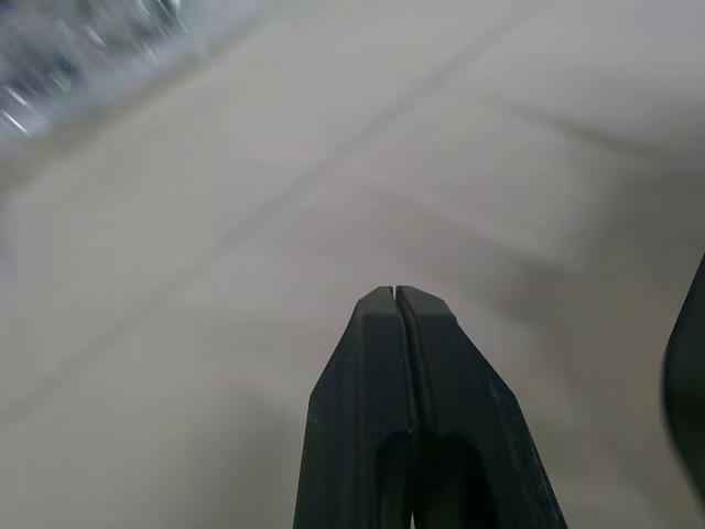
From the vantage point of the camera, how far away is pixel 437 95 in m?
0.249

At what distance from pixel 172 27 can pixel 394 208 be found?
0.207 meters

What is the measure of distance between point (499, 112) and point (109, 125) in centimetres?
21.9

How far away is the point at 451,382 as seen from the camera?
0.062 m

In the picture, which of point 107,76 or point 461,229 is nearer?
point 461,229

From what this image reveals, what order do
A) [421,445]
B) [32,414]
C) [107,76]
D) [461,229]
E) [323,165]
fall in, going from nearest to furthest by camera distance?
[421,445] < [32,414] < [461,229] < [323,165] < [107,76]

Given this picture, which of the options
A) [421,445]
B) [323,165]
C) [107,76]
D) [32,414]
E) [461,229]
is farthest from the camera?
[107,76]

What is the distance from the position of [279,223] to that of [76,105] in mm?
155

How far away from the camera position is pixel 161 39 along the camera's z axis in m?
0.278

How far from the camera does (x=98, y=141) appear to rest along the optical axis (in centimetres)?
23.6

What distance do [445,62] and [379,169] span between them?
0.381 feet

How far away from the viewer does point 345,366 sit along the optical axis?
0.067 meters

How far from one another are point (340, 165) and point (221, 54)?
5.97 inches

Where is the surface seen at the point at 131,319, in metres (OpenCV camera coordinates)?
(-0.083, 0.019, 0.161)

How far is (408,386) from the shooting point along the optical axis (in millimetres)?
63

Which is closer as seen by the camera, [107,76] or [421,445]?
[421,445]

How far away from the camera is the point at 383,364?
0.066 metres

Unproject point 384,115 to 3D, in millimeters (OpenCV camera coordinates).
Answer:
(17, -85, 238)

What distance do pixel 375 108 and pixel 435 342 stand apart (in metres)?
0.202

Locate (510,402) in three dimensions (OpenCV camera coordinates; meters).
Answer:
(0.023, 0.019, 0.062)

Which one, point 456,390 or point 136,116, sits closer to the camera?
point 456,390

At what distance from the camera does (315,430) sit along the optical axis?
59 millimetres

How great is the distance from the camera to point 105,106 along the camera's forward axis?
25.7 centimetres
